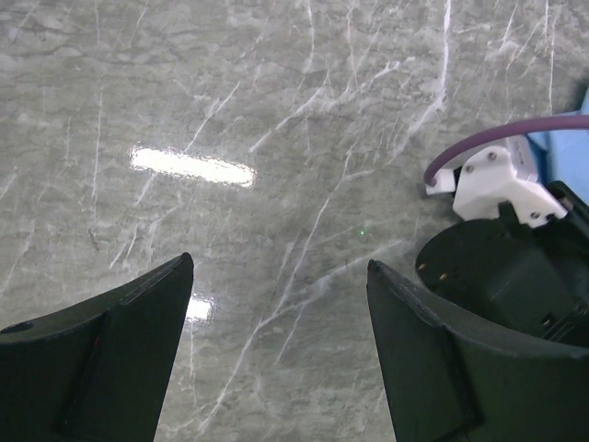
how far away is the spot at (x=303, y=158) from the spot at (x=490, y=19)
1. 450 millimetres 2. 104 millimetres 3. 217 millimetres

3

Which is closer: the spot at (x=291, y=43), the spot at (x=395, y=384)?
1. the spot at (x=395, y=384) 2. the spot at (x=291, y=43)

1

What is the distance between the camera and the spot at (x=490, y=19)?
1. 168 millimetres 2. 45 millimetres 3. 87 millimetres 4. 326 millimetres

4

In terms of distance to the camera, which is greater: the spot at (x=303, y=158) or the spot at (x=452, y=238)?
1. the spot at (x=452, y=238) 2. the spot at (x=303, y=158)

2

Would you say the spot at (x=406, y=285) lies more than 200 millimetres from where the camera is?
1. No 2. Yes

1

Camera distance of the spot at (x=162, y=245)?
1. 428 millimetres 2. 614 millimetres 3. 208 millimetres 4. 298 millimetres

4

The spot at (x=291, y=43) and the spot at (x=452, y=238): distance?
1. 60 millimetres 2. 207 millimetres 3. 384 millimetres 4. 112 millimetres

2

